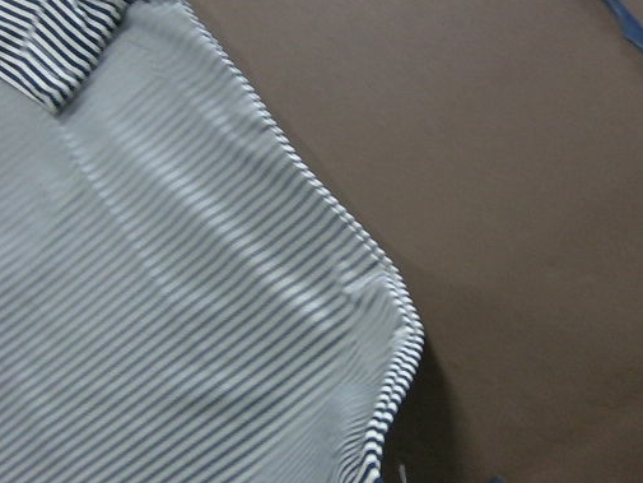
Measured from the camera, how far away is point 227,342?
0.30 metres

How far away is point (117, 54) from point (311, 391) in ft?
0.75

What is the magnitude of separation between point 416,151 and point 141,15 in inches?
7.13

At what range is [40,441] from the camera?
0.33 metres

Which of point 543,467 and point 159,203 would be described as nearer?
point 543,467

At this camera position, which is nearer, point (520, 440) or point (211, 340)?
point (520, 440)

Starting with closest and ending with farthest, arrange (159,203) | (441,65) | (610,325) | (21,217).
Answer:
(610,325)
(441,65)
(159,203)
(21,217)

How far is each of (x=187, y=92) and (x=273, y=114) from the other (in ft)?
0.17

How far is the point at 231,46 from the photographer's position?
33.9 centimetres

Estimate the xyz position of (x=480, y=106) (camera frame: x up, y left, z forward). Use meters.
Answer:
(0.069, -0.081, 0.296)

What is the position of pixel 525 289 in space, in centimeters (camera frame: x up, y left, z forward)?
(-2.4, -9.9, 28.1)

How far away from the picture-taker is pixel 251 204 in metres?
0.31

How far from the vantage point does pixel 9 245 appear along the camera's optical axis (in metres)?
0.36

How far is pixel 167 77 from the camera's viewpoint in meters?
0.34

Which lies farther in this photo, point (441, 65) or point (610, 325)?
point (441, 65)

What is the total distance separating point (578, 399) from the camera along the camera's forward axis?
0.27 metres

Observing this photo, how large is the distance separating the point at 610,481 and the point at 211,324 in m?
0.20

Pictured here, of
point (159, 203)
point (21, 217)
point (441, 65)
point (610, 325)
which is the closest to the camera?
point (610, 325)

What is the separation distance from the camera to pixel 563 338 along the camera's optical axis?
0.900 ft

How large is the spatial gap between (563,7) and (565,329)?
0.524 ft

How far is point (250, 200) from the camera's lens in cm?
30.9

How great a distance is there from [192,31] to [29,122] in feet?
0.39

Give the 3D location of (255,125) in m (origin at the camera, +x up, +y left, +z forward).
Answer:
(0.062, 0.035, 0.316)
